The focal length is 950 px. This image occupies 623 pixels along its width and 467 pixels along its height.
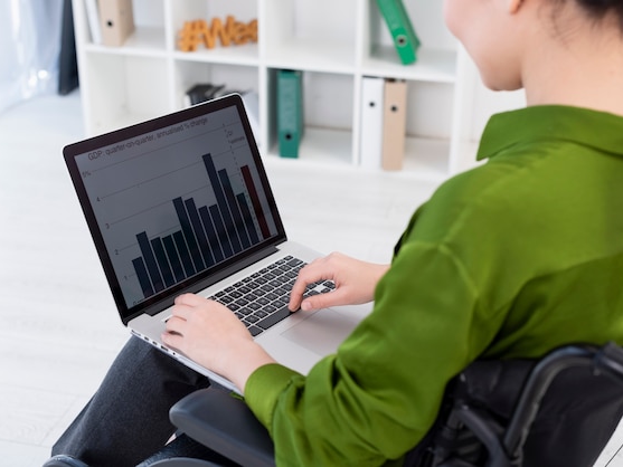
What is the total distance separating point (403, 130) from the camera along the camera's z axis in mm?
3409

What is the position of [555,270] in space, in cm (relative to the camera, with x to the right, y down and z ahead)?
(23, 4, 91)

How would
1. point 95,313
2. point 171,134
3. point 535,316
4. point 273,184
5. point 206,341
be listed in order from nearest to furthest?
1. point 535,316
2. point 206,341
3. point 171,134
4. point 95,313
5. point 273,184

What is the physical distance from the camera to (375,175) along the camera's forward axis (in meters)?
3.47

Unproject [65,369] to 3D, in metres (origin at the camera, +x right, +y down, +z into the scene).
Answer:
(-0.61, 0.33, 2.33)

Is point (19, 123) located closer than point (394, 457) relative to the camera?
No

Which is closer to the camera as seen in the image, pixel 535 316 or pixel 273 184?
pixel 535 316

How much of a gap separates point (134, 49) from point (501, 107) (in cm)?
142

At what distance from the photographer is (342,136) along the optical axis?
3.77m

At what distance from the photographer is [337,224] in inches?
121

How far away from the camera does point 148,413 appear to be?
146 centimetres

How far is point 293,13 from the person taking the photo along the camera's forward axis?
3685 mm

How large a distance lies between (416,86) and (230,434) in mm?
2802

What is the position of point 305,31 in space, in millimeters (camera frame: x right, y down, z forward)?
(-22, -794, 3719)

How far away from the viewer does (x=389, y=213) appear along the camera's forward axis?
10.4 feet

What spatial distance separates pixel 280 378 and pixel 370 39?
8.46 ft

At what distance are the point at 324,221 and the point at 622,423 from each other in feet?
4.00

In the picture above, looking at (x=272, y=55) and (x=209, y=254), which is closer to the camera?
(x=209, y=254)

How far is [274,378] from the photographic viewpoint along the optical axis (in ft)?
3.64

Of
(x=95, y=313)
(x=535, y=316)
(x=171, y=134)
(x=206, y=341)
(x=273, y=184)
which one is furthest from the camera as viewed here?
(x=273, y=184)

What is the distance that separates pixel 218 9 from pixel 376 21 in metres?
0.66

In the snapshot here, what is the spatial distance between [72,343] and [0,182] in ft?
3.74

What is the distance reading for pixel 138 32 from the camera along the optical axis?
12.4 feet
